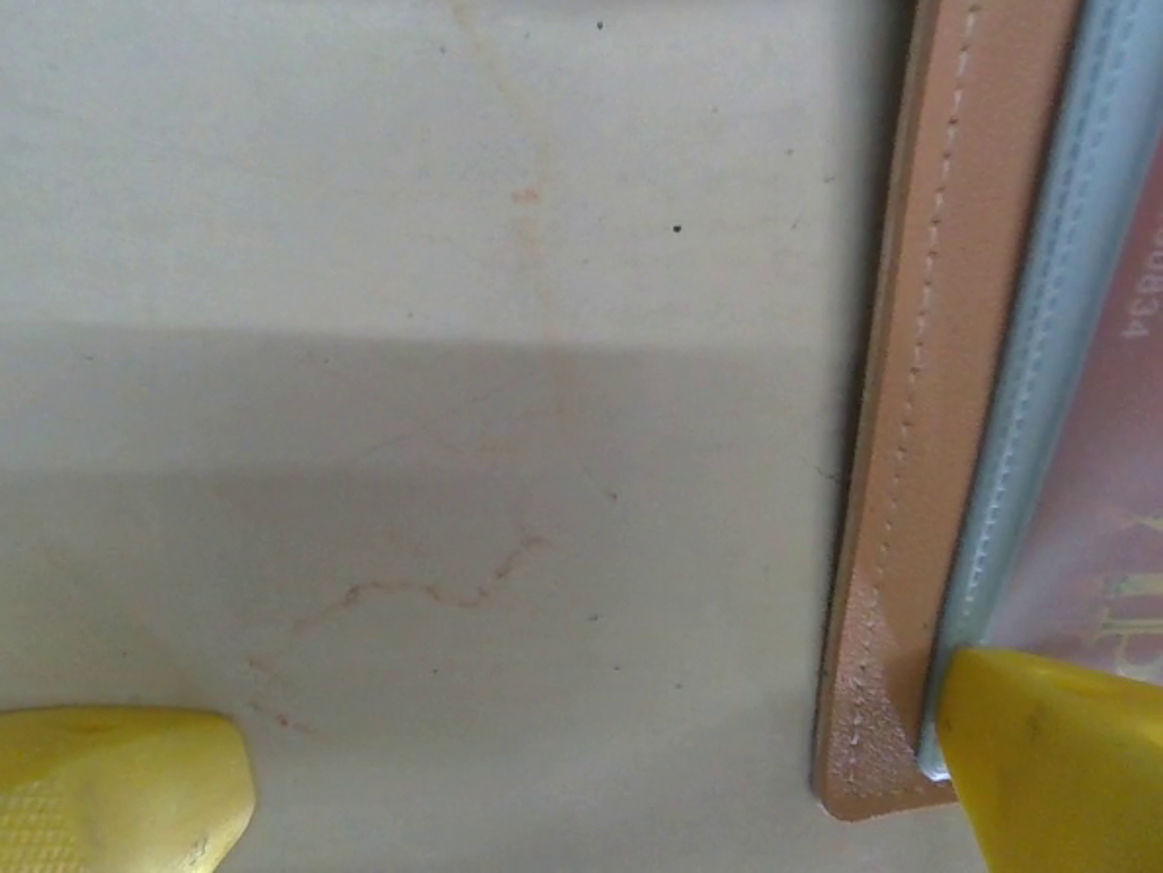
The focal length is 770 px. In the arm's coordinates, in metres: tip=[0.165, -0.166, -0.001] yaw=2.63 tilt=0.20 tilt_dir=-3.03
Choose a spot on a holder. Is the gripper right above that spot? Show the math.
Holder: at (929, 424)
Going straight down, the gripper lands at: (552, 689)
Error right in the image ≈ 0.034 m
Error up in the image ≈ 0.038 m
Image right, in the arm's axes = (cos(yaw), sin(yaw)) = (cos(2.63), sin(2.63)) = (-0.872, 0.490)
Image up, in the arm's axes = (-sin(yaw), cos(yaw)) = (-0.490, -0.872)
Move = error right × image right + error up × image up = 0.034 × (-0.872, 0.490) + 0.038 × (-0.490, -0.872) = (-0.048, -0.016) m
Goal = tip + move = (0.165, -0.166) + (-0.048, -0.016) = (0.117, -0.182) m
Length of the move = √((-0.048)² + (-0.016)²) = 0.051 m
Lined up (within 0.02 m)? 0.051 ≥ 0.02, so no
